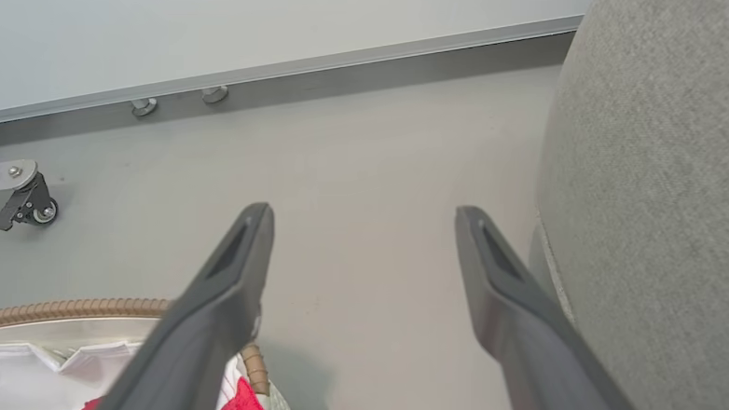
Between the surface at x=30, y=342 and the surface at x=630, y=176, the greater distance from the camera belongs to the surface at x=30, y=342.
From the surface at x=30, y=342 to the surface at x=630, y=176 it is 39.2 cm.
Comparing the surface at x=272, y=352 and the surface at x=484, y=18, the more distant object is the surface at x=484, y=18.
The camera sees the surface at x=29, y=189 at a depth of 52.2 cm.
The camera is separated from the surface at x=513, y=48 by 58.5 cm.
